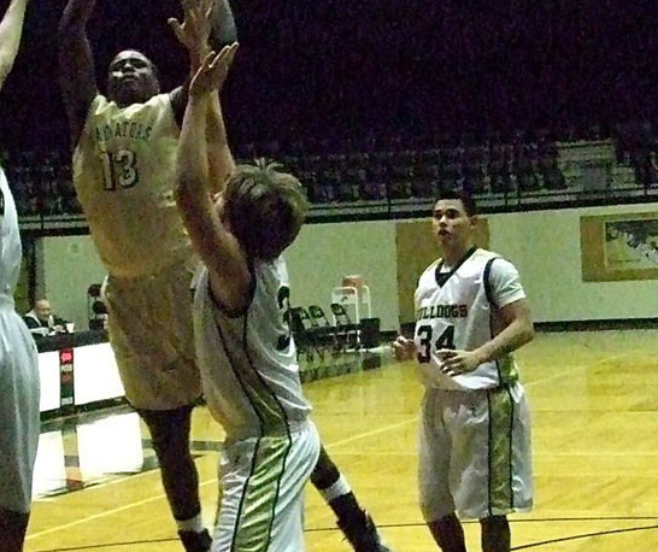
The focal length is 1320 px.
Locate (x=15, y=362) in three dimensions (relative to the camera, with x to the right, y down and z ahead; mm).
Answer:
(-746, 209, 3229)

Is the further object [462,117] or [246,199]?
[462,117]

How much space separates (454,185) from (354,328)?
17.1 ft

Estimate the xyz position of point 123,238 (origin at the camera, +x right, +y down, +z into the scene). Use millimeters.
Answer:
(-580, -105, 3843)

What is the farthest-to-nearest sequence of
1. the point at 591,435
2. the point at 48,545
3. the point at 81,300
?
1. the point at 81,300
2. the point at 591,435
3. the point at 48,545

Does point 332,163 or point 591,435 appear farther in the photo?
point 332,163

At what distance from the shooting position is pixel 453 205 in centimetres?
479

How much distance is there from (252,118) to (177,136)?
60.9 ft

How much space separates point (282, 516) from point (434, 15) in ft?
62.5

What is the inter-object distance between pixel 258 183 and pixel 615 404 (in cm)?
878

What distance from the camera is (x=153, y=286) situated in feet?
12.7

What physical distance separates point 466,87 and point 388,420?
1251 centimetres

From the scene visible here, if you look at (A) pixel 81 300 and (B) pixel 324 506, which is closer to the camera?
(B) pixel 324 506

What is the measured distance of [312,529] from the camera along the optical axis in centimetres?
695

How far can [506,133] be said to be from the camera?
23.5m

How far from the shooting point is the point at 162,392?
396cm

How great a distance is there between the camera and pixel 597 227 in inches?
869

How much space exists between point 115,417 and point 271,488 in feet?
31.2

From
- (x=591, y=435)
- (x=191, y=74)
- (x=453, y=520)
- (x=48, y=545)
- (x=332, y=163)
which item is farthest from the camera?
(x=332, y=163)

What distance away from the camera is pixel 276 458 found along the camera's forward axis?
3.51 meters

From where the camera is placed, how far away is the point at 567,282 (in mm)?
22433

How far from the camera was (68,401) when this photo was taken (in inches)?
501

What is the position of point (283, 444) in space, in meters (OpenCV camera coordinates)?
(-0.12, 0.45, 3.53)
